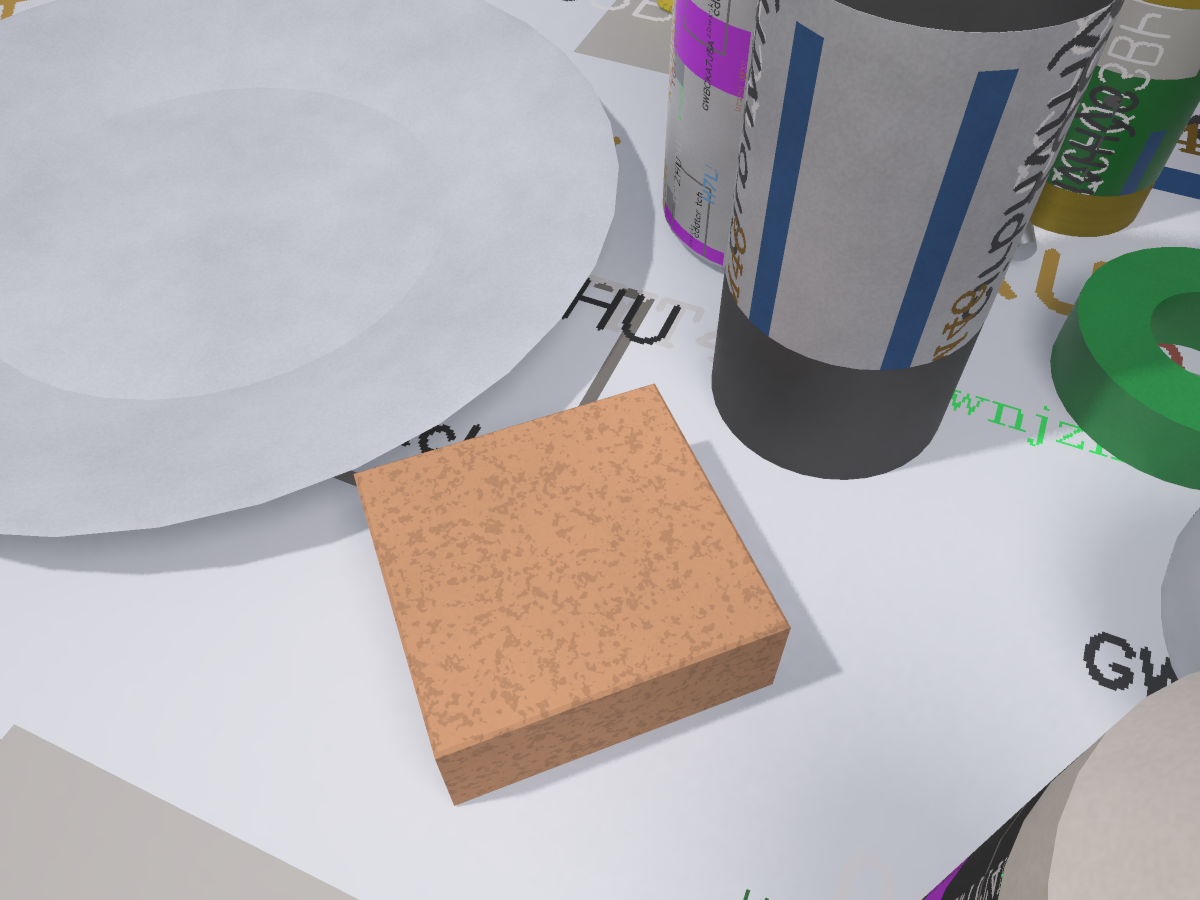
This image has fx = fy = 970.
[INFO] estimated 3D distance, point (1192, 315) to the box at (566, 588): 185 millimetres.
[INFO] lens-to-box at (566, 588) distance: 187 millimetres.
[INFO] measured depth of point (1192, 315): 253 millimetres.
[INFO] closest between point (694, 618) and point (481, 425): Point (694, 618).
